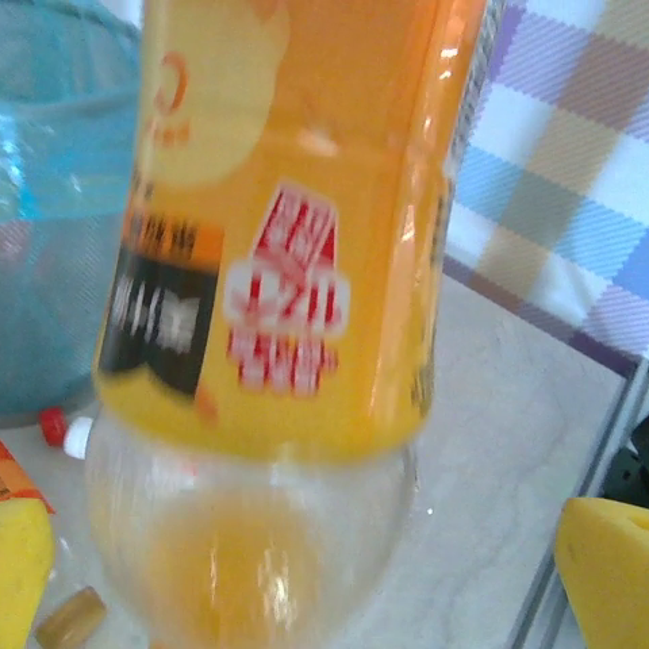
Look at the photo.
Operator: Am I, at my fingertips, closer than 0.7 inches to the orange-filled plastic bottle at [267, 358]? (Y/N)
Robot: N
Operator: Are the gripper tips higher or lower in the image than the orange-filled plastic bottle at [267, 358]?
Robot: lower
